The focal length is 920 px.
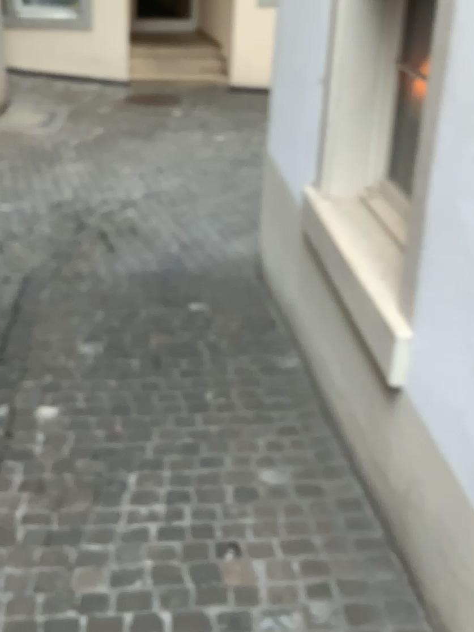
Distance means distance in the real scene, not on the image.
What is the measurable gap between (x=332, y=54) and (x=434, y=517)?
194cm

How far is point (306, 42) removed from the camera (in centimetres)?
410

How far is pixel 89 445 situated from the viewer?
10.7 feet

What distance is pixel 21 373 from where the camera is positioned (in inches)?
150

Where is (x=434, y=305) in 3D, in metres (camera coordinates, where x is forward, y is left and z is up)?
(2.40, -0.51, 0.03)

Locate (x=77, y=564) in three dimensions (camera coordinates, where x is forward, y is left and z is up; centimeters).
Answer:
(260, 45, -69)

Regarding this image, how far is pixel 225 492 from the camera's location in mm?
2985

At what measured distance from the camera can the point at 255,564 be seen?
2.62m

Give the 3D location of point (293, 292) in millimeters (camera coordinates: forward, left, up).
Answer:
(4276, -262, 109)

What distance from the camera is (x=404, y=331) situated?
2588mm

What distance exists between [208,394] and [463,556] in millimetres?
1658

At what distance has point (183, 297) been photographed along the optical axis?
15.5 feet

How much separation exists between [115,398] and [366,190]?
49.7 inches

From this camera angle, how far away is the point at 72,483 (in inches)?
119

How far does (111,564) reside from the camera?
2.61 m
